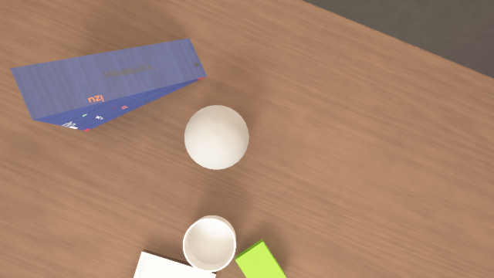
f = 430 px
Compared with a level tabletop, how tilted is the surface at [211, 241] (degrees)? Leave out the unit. 0
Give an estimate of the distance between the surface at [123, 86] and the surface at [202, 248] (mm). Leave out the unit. 189
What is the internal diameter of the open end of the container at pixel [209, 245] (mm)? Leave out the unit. 51
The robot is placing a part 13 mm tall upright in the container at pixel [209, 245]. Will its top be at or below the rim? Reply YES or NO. YES.
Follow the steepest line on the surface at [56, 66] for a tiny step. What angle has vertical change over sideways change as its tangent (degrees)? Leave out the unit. 40
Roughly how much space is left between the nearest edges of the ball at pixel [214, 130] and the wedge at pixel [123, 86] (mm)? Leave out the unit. 38
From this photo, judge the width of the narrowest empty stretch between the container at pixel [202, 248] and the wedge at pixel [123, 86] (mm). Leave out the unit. 140
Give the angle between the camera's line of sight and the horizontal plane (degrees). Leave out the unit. 87
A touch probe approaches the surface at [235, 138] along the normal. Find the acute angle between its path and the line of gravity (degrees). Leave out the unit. 39
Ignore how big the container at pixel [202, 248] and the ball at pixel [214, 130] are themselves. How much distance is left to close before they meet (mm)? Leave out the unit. 50
